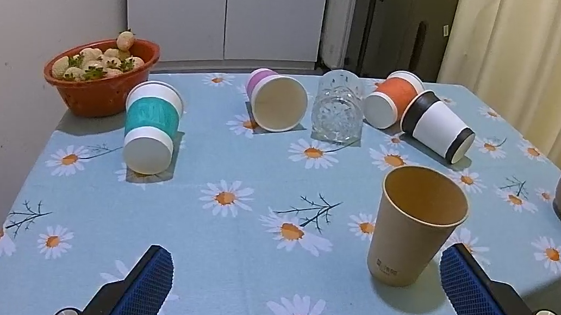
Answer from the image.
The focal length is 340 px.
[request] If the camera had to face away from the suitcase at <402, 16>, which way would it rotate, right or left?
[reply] left
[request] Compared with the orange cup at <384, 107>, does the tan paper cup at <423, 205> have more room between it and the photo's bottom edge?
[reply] no
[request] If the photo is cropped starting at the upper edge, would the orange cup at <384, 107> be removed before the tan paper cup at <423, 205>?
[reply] yes
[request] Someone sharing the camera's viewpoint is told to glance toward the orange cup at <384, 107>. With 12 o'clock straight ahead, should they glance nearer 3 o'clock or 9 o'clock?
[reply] 3 o'clock
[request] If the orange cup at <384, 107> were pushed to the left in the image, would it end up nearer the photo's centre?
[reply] yes
